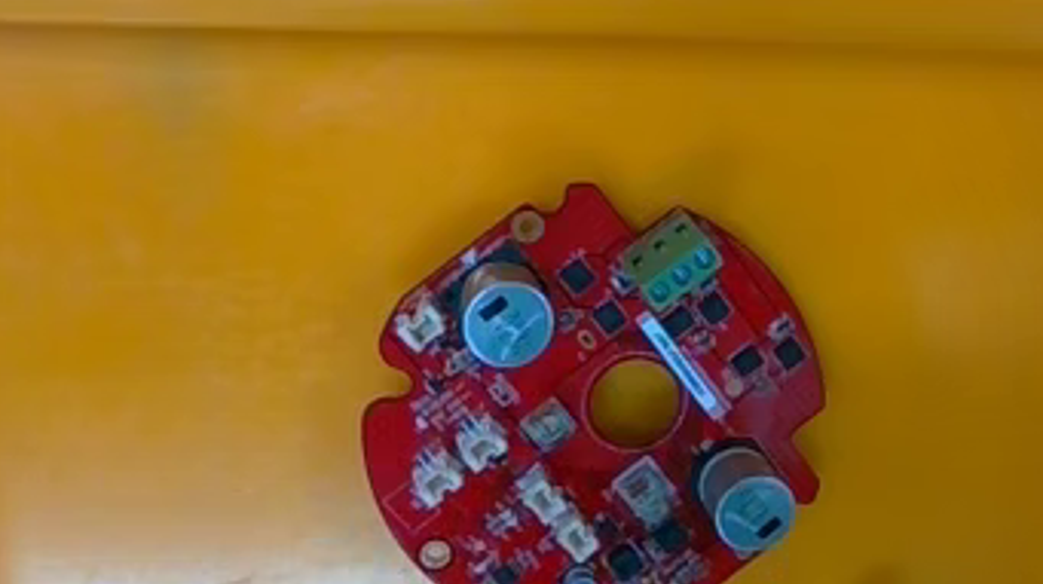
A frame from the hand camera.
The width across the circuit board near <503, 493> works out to 91 mm.
